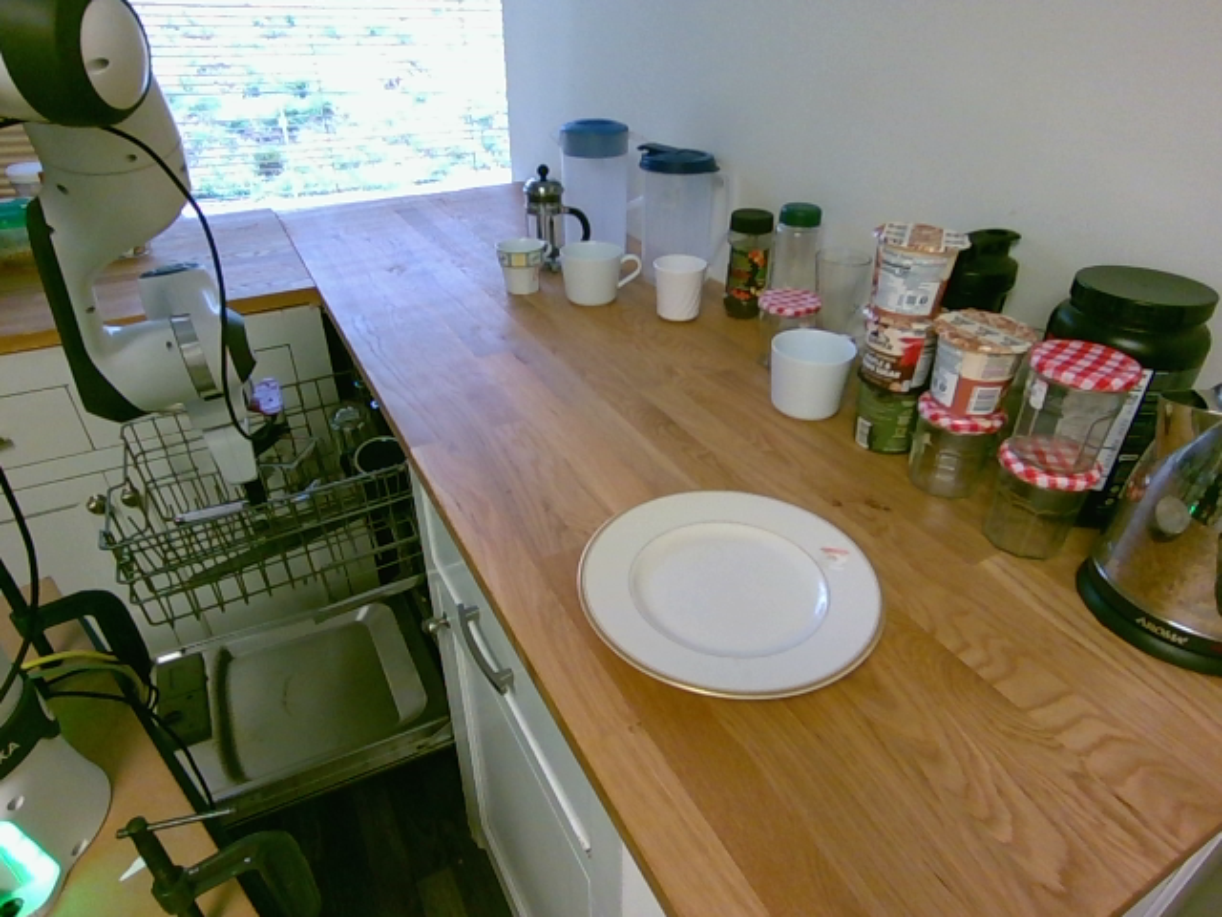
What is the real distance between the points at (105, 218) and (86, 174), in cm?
4.3
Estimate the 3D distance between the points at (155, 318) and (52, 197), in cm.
24.1
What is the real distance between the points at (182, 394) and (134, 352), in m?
0.062
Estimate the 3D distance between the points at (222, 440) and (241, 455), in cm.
2.8
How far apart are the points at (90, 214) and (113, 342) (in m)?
0.181
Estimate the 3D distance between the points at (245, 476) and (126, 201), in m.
0.378
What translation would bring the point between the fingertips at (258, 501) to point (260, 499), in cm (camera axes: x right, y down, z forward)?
0.8, -0.3, -1.0
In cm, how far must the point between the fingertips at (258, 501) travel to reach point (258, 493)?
2.3
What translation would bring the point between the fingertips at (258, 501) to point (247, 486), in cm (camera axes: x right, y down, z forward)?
0.1, -2.3, -3.5
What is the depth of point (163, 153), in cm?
64.9
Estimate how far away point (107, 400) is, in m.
0.780
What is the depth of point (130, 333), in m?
0.789
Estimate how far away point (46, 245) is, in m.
0.657
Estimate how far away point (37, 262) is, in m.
0.669
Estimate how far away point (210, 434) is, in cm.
89.4
